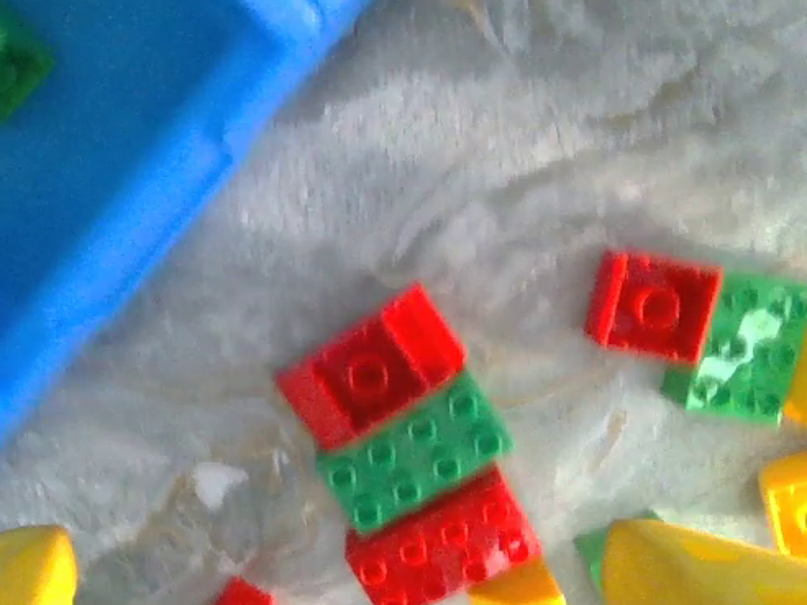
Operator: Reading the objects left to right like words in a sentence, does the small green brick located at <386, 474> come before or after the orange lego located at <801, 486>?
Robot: before
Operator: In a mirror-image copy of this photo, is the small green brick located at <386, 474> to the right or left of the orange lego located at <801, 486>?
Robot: right
